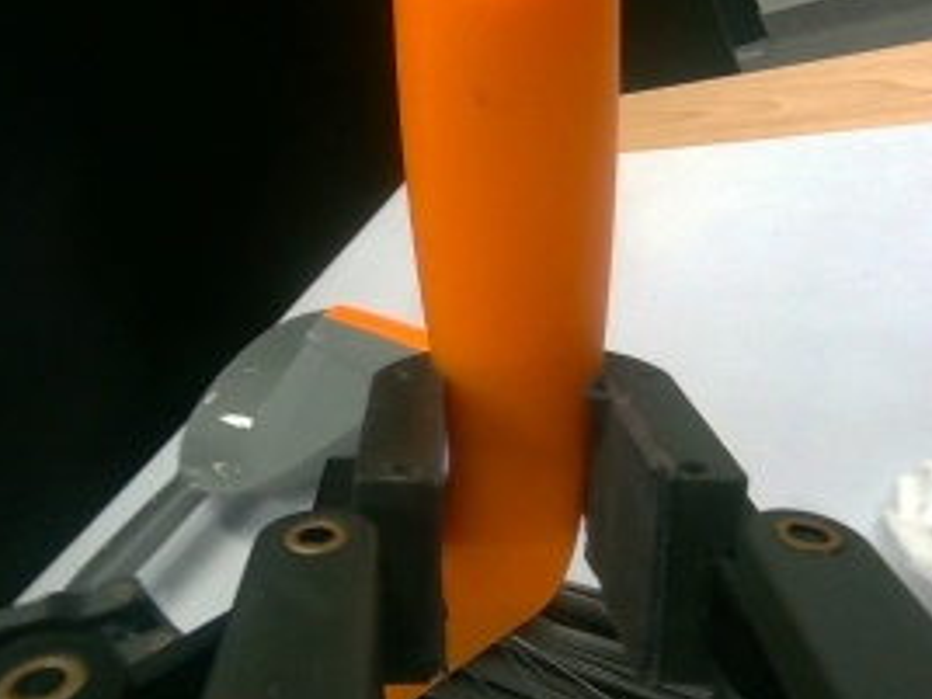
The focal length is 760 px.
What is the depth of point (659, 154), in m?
0.429
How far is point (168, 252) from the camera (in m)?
0.709
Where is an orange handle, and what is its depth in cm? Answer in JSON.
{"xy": [505, 33], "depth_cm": 7.8}
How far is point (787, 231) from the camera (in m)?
0.324
